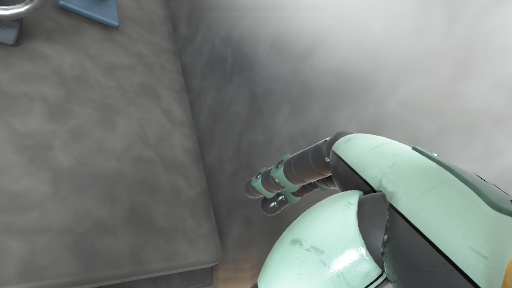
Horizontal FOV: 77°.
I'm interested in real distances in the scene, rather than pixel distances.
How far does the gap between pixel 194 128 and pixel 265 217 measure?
265mm

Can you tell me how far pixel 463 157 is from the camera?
33.0 centimetres

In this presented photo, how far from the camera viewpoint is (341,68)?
44.5 centimetres

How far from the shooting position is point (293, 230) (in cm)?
8.3

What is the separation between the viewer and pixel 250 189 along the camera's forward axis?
0.583 ft

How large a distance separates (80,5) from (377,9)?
0.522m

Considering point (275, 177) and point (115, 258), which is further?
point (115, 258)

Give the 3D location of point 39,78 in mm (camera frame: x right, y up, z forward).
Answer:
(-331, 100, 494)

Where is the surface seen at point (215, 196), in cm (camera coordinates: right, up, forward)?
(-7.5, -9.7, 59.8)

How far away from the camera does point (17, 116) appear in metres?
0.444

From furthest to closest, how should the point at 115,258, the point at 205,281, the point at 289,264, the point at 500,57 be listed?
the point at 205,281, the point at 115,258, the point at 500,57, the point at 289,264

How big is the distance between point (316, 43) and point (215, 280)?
0.431m

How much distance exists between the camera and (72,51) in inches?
22.05

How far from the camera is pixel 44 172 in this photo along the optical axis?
0.432m

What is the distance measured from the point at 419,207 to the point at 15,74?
22.47 inches

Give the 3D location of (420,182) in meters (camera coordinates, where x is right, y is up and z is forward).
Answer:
(0.036, -0.008, 0.071)

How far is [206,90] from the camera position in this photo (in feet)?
2.172

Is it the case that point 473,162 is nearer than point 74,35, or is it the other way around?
point 473,162

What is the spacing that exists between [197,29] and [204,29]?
0.028 meters

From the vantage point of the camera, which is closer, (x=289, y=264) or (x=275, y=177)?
(x=289, y=264)

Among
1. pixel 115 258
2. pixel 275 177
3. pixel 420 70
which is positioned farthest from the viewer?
pixel 115 258

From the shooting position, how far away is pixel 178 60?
2.462 ft

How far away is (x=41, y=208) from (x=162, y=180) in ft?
0.605
